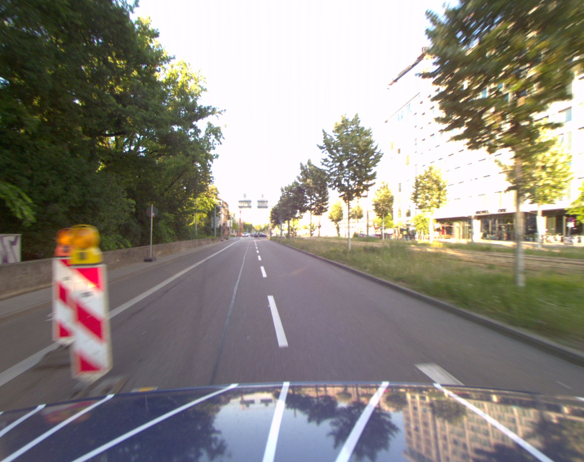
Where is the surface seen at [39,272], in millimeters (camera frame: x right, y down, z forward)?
(-6677, 1108, 7616)

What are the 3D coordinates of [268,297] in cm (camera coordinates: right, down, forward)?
(-59, 168, 729)

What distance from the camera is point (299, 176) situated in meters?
25.4

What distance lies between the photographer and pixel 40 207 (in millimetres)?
9002

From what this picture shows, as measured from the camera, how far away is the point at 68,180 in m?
9.49

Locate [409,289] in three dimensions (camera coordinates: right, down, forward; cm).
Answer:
(290, 144, 727)

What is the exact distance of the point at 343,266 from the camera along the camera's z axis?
12.1 m

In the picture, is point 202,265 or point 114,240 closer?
point 114,240

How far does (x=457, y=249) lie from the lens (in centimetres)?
2100

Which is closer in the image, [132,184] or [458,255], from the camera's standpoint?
[458,255]

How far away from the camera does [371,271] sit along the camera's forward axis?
31.6ft

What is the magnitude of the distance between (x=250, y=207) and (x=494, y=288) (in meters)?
45.4

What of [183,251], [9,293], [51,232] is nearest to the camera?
[9,293]

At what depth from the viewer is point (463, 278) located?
8073mm

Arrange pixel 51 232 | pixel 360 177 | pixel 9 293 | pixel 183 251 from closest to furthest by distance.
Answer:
pixel 9 293 → pixel 51 232 → pixel 360 177 → pixel 183 251

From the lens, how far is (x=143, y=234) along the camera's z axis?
1817 cm

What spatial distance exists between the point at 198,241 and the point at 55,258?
20.6 metres

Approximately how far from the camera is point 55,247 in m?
9.77

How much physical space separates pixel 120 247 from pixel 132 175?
7.42 metres

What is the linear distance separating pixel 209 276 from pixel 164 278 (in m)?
1.63

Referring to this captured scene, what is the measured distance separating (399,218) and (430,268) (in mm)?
72261

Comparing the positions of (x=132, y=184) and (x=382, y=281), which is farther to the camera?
(x=132, y=184)

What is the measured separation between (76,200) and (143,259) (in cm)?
586
